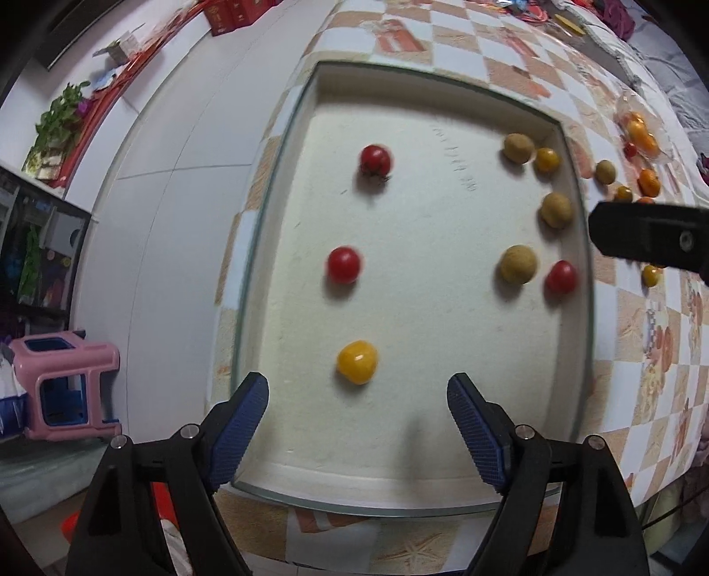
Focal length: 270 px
* **distance the spot at pixel (410, 492) to the tray @ (443, 107):** 28.1 centimetres
* **viewer distance to the tray @ (443, 107):** 17.5 centimetres
* **the spot at pixel (369, 292) depth from viewpoint:** 15.8 centimetres
* **closest between the spot at pixel (410, 492) and the spot at pixel (260, 175):** the spot at pixel (410, 492)
* **distance the spot at pixel (260, 175) to the spot at pixel (539, 283):** 21.0 centimetres
